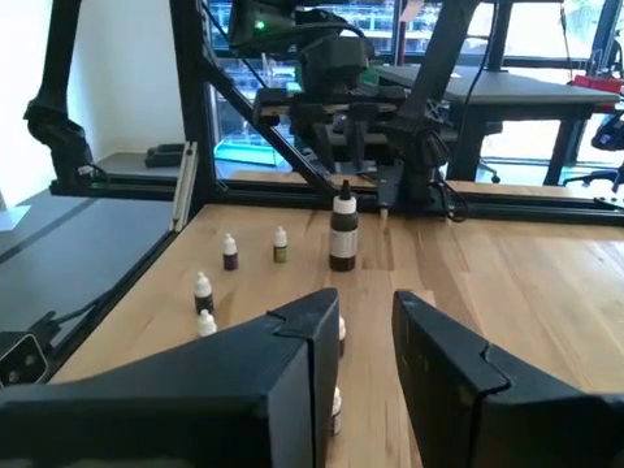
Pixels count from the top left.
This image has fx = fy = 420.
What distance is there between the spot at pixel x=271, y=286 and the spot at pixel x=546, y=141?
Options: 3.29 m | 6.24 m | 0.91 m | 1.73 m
3.29 m
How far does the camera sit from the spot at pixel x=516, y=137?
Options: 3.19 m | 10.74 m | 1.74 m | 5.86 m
3.19 m
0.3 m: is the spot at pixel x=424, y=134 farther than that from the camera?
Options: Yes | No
Yes
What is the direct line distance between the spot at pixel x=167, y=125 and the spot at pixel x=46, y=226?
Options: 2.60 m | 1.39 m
1.39 m
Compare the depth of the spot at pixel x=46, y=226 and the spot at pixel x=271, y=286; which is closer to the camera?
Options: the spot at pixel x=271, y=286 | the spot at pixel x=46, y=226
the spot at pixel x=271, y=286
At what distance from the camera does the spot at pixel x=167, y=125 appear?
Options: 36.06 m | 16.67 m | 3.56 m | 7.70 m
3.56 m
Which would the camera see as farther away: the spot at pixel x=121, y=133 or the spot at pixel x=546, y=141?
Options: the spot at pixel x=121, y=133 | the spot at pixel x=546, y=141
the spot at pixel x=121, y=133
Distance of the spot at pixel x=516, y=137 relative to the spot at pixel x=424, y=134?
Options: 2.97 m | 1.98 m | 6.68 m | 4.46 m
2.97 m
